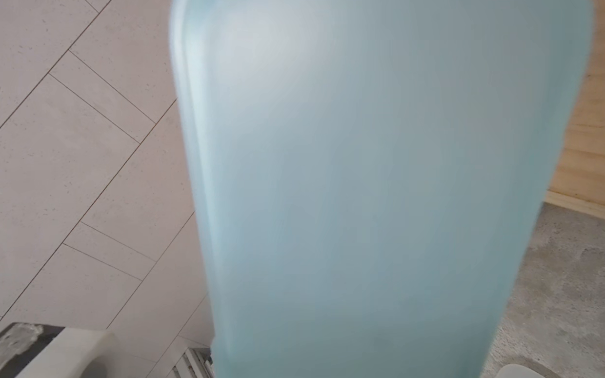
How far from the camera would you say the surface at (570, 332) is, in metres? That's 0.334 m.
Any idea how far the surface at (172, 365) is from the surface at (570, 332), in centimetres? ~67.4 cm
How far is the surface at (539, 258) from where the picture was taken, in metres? That's 0.387 m.
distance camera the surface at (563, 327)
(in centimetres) Somewhere near 33.9 cm.
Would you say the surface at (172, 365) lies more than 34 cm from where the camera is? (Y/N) Y
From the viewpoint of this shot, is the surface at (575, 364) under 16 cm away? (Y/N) N
